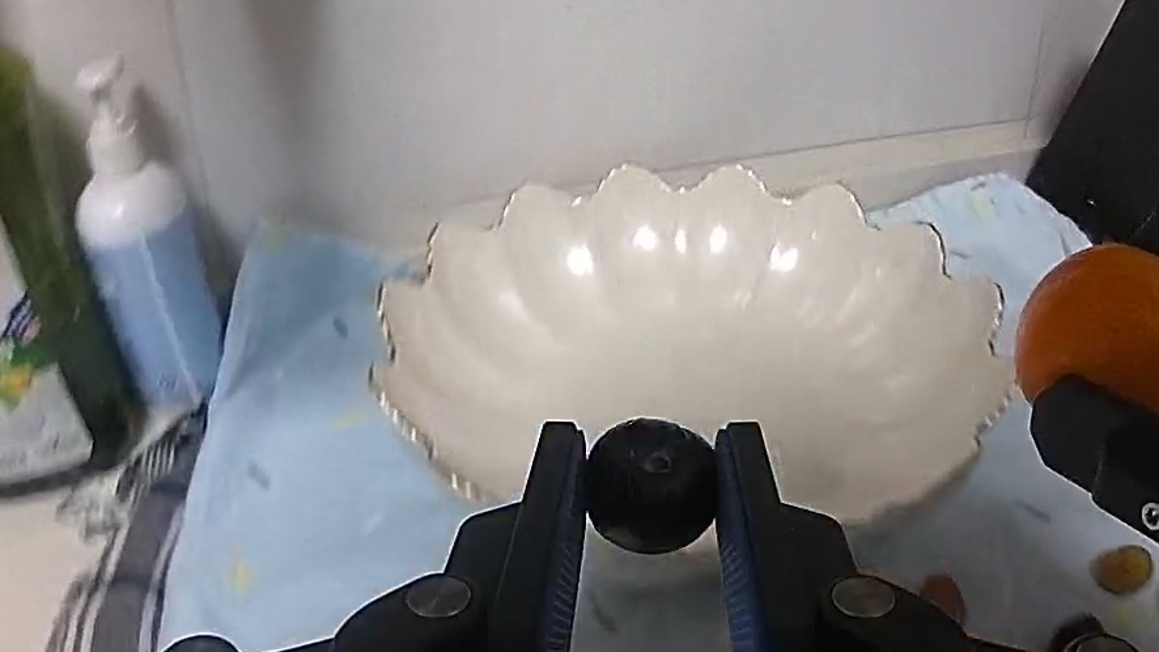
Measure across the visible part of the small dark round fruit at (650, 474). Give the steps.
Real size: about 2.1 cm
Opposite edges: (650, 419), (650, 553)
Apparent size = 553 - 419 = 134 px
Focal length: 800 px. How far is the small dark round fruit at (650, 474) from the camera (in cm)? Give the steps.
Distance from the camera = focal length * real size / apparent size = 800 * 2.1 / 134 = 12.5 cm
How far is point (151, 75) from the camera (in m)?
0.356
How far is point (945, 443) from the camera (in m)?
0.305
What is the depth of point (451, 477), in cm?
25.7
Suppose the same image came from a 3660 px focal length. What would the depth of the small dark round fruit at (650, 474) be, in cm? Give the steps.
Distance from the camera = focal length * real size / apparent size = 3660 * 2.1 / 134 = 57.4 cm
